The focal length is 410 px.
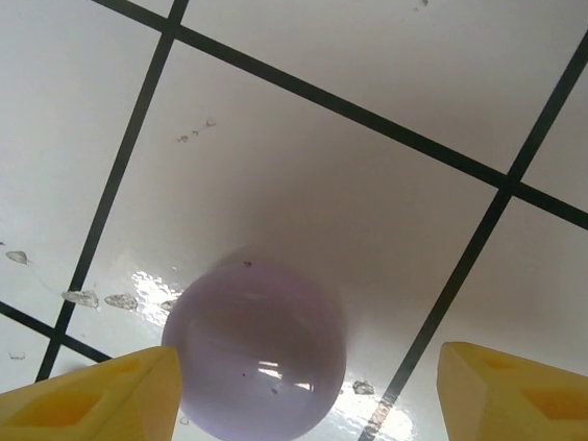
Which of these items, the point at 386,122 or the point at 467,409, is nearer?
the point at 467,409

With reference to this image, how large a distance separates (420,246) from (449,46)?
0.052 m

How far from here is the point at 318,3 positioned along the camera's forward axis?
10.5 cm

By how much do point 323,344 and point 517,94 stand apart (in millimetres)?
80

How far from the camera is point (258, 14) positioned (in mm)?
107

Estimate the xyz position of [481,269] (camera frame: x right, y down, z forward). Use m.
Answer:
(0.051, 0.013, 0.111)

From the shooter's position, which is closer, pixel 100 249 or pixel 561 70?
pixel 561 70

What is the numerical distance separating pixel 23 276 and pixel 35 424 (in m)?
0.077

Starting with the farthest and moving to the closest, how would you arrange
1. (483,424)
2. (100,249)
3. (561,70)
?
(100,249)
(561,70)
(483,424)

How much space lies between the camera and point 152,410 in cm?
7.9

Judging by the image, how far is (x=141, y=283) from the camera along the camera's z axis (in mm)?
124

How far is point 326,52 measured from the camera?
0.107 m

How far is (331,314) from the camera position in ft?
0.377

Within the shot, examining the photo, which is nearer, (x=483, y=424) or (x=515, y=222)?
(x=483, y=424)

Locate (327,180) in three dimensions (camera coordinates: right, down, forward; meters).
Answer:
(0.009, -0.011, 0.112)

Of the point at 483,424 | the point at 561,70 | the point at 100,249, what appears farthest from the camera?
the point at 100,249

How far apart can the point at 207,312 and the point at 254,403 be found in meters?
0.026

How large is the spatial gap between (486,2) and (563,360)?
97mm

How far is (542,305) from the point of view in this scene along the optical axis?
11.0 cm

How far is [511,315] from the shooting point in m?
0.112

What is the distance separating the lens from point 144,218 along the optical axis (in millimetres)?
120

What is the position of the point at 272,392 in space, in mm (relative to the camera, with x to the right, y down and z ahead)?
(-5, 43, 104)

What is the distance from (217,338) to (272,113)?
6.0 centimetres
